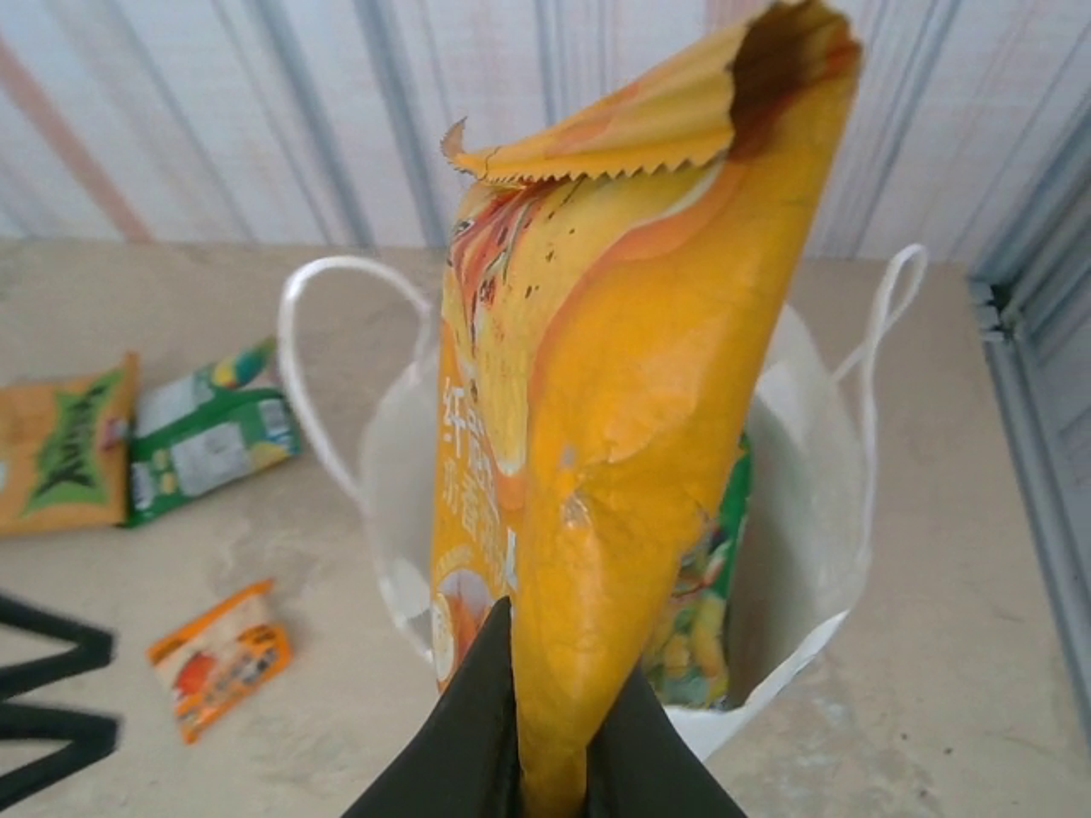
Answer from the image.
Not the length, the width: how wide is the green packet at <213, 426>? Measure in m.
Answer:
0.141 metres
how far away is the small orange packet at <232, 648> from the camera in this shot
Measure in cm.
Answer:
48.6 centimetres
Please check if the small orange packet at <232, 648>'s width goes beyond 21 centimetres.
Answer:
no
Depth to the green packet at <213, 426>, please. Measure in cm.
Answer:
57.6 centimetres
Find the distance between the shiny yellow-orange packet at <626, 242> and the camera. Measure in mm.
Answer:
69 millimetres
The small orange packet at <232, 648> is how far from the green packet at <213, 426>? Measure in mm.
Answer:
191 millimetres
